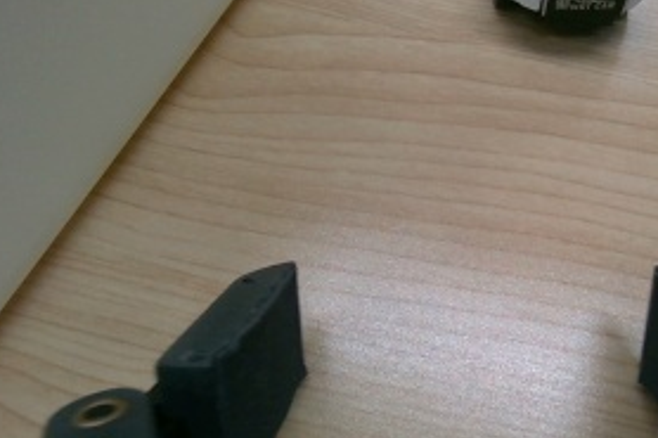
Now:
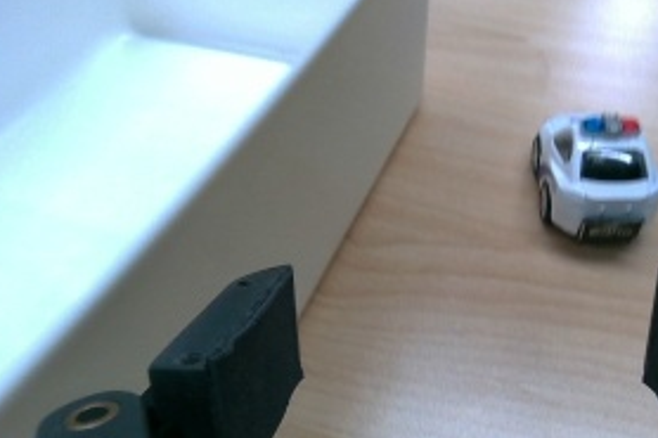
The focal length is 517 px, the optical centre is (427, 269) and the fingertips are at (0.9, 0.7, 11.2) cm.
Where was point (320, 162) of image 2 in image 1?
out of view
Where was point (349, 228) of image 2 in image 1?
[230, 14]
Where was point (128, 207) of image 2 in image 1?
out of view
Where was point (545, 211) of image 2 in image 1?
out of view
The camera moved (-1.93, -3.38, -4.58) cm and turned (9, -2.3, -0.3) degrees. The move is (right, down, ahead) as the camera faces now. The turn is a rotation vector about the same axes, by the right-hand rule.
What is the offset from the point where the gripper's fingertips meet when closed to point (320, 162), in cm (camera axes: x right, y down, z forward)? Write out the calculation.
In image 1: out of view, so can't triangulate
Estimated depth ≈ 16.4 cm
Right of the camera = (x - centre x) × depth / focal length = (320 - 427) × 16.4 / 517 = -3.4 cm
Down from the camera = (y - centre y) × depth / focal length = (162 - 269) × 16.4 / 517 = -3.4 cm
From the fingertips = (right, down, depth) - fingertips = (-3.4, -3.4, 16.4) - (0.9, 0.7, 11.2) = (-4.3, -4.1, 5.2) cm
Between the fingers? no
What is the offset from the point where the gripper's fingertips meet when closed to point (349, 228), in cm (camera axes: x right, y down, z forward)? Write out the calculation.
In image 1: (230, 14)
Lens distortion: small
Without the rotation = (230, 14) rotated by (-9, 2.3, 0.3) degrees = (266, 110)
Parallax in y = 110 - 228 = -118 px
Pixels from centre = 110 - 269 = -159 px
Depth = (focal length × move down - pixels from centre × move ahead) / parallax = (517 × (-3.38) - (-159) × (-4.58)) / (-118) = (-1747.46 - 728.22) / (-118) = -2475.68 / (-118) = 21.0 cm
Right of the camera = (x - centre x) × depth / focal length = (349 - 427) × 21.0 / 517 = -3.2 cm
Down from the camera = (y - centre y) × depth / focal length = (228 - 269) × 21.0 / 517 = -1.7 cm
From the fingertips = (right, down, depth) - fingertips = (-3.2, -1.7, 21.0) - (0.9, 0.7, 11.2) = (-4.1, -2.4, 9.8) cm
Between the fingers? no
